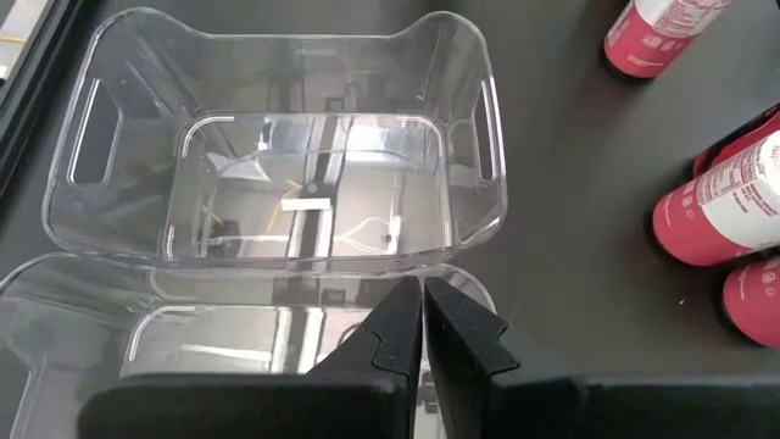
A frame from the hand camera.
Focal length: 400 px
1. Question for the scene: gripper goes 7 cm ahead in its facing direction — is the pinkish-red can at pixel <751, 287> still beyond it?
Yep.
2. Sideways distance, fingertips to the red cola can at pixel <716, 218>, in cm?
Right: 21.1 cm.
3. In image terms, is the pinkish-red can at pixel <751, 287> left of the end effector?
Nope.
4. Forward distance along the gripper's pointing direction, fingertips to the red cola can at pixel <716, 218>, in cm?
15.8 cm.
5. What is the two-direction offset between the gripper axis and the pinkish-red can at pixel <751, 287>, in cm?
Right: 24.8 cm, down: 8.4 cm.
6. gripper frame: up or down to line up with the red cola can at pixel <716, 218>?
Down.
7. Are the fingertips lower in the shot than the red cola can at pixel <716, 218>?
Yep.
